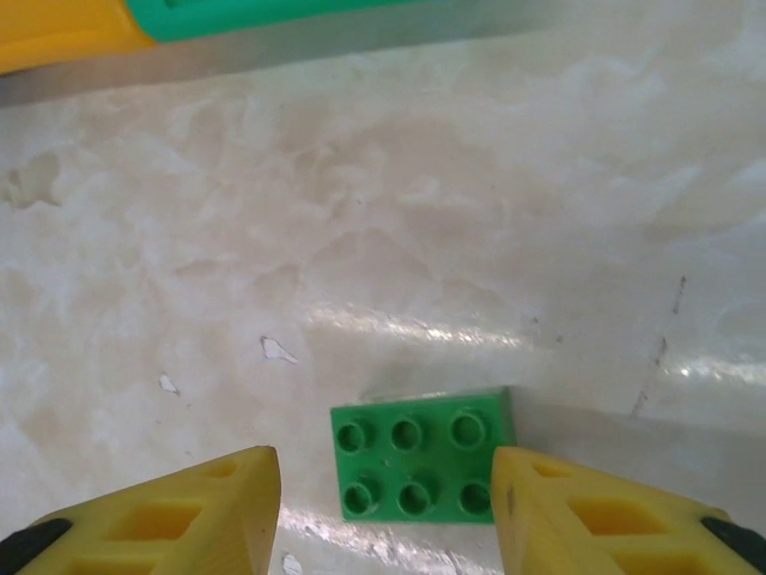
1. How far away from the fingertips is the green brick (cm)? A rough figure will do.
3 cm
